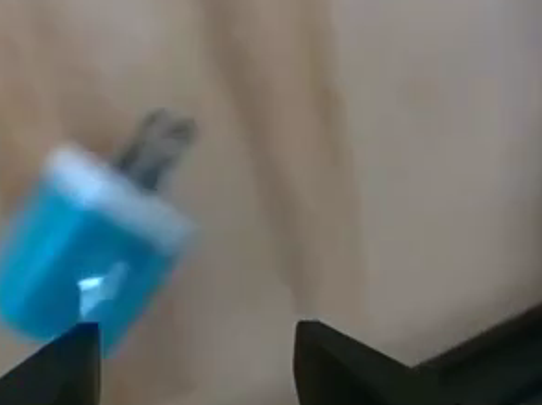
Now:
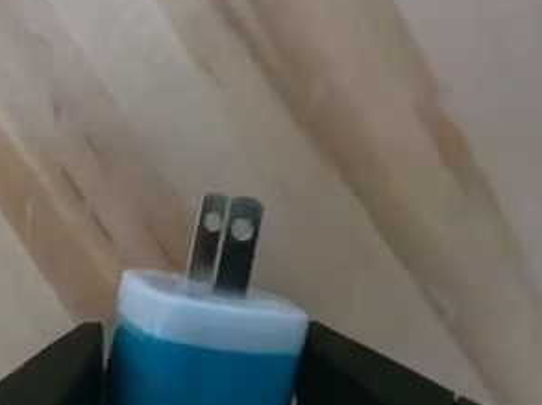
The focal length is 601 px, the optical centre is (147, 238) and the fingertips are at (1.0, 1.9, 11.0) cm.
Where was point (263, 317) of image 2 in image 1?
[164, 211]
